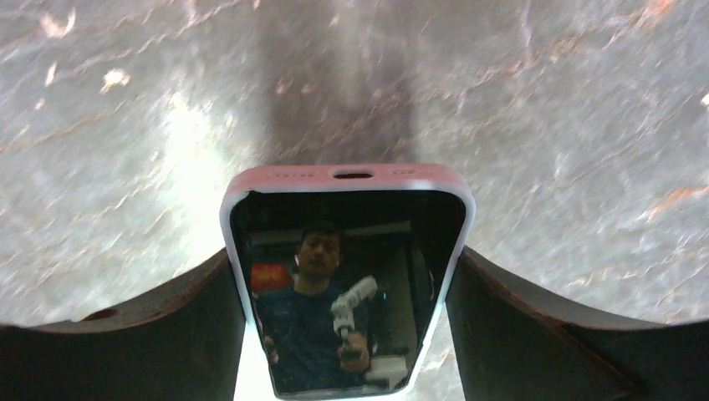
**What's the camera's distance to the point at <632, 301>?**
21.6 centimetres

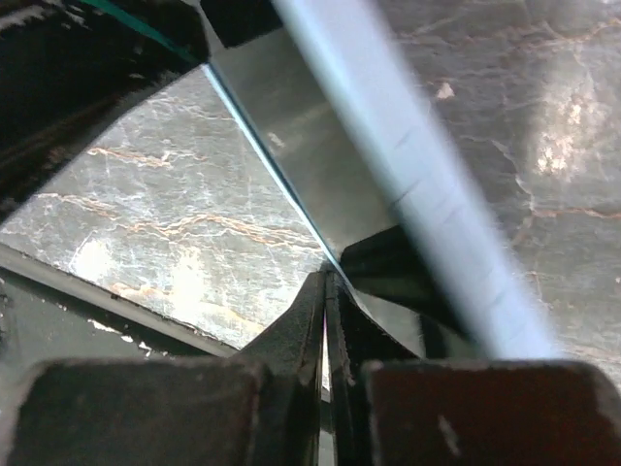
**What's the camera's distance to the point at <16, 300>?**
22.7 centimetres

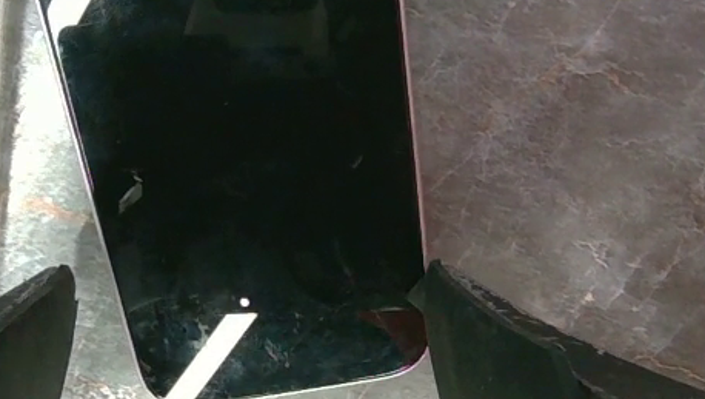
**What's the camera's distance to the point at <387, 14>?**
14.0 centimetres

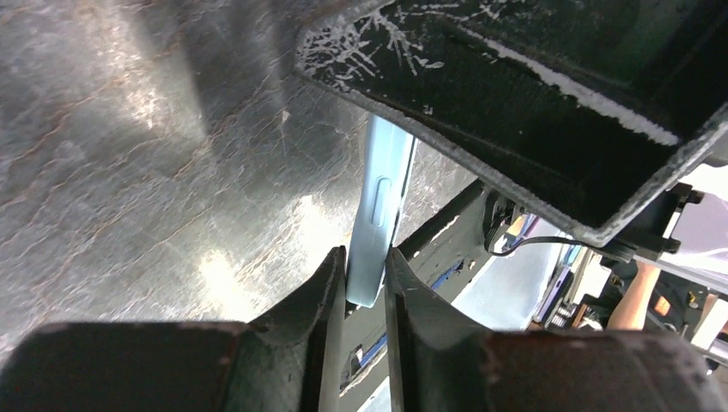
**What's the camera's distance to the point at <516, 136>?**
8.0 centimetres

